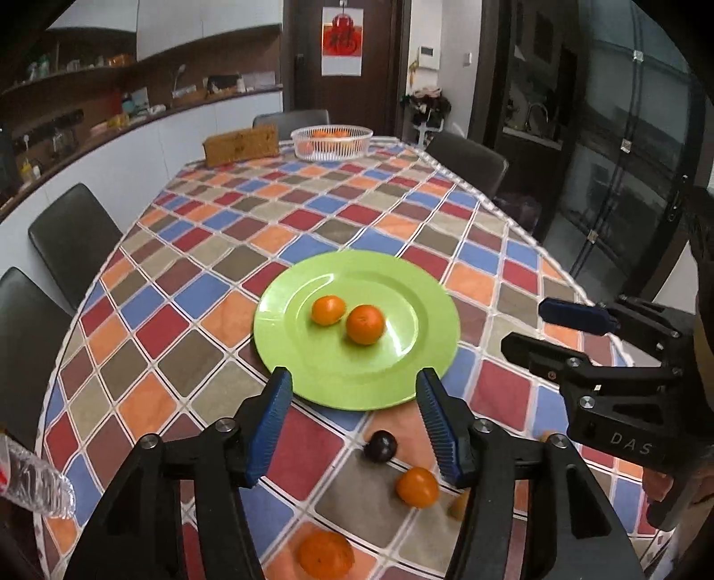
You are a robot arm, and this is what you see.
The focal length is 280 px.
Question: If both were equally far from the lens, would the woven box at (x=246, y=143) block more of the view behind it than the orange fruit at (x=365, y=321)?
Answer: yes

Question: If the camera pans steadily, which direction, left or right, makes the woven box at (x=246, y=143) drop out of view soonest?
Answer: right

Question: If both were moved onto an empty tray, which would take up more of its surface, the woven box at (x=246, y=143) or the orange fruit at (x=365, y=321)?
Answer: the woven box

